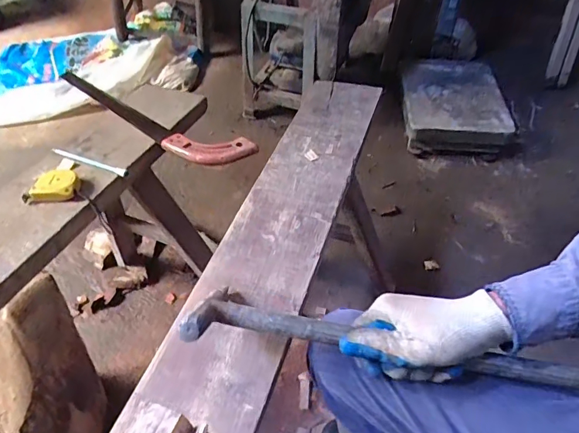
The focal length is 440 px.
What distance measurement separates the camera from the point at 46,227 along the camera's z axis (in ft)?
2.014

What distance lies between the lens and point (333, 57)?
51.50 inches

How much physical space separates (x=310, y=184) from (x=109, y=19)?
184.8 cm

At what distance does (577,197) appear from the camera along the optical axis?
1256mm

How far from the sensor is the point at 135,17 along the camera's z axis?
1916 mm

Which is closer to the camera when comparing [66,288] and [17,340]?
[17,340]

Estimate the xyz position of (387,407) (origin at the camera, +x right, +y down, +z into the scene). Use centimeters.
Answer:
(10.1, 19.7, 45.8)

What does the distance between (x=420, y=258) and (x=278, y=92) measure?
742mm

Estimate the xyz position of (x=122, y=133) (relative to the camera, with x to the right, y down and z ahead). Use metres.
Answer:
(-0.291, -0.145, 0.772)

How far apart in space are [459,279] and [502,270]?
0.118 meters

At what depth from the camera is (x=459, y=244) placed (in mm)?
1108

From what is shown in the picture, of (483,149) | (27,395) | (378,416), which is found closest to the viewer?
(378,416)

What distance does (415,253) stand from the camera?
1090mm

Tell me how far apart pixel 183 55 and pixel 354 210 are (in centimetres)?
128.4

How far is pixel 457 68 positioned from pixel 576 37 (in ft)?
1.233

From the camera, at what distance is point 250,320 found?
1.390 feet

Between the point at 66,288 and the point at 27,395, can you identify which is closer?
the point at 27,395

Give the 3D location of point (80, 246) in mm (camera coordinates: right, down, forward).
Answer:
(-581, 84, 1234)

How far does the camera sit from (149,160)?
2.461ft

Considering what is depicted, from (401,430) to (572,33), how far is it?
58.97 inches

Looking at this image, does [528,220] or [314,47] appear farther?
[314,47]

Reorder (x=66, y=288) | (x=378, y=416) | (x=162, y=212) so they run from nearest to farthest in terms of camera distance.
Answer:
(x=378, y=416), (x=162, y=212), (x=66, y=288)

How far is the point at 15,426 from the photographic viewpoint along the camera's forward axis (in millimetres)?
620
